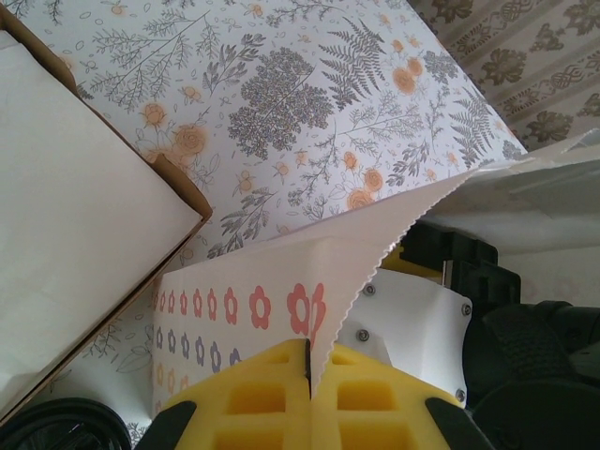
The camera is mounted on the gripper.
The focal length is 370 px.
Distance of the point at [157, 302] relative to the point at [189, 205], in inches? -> 3.1in
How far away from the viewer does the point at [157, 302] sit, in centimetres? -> 28.4cm
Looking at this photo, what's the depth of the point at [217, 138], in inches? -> 14.3in
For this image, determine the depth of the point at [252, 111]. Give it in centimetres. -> 39.0cm
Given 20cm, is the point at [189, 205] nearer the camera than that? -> nope
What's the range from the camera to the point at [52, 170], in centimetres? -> 25.2cm
